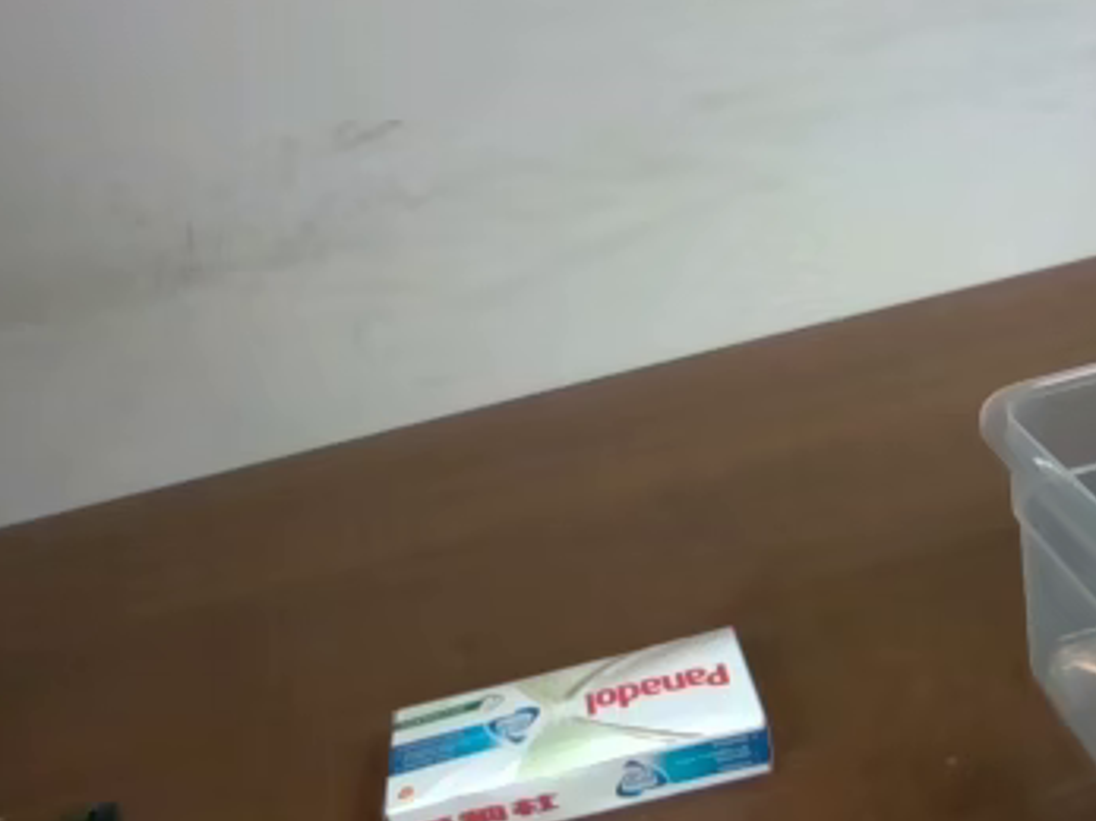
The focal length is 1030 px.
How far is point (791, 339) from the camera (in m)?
0.633
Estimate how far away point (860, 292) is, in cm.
64.1
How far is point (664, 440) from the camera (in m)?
0.553
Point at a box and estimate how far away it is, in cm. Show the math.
Position in the image: (630, 727)
Edges: (386, 790), (756, 697)
Span in pixels = √((756 − 386)² + (790 − 697)²) = 382 px
Actual span ≈ 12.2 cm
Distance = focal length × actual span / span in pixels = 1030 × 12.2 / 382 = 32.9 cm
